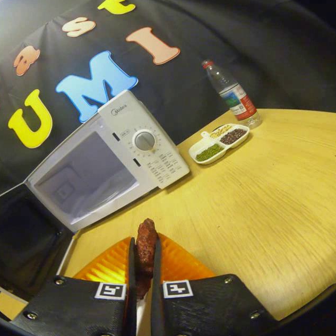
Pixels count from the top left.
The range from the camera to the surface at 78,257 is 0.32 m.
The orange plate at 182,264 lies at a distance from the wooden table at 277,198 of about 0.16 m.
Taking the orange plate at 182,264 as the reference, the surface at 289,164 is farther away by 0.12 m.
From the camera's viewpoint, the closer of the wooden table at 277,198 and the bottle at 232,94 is the wooden table.
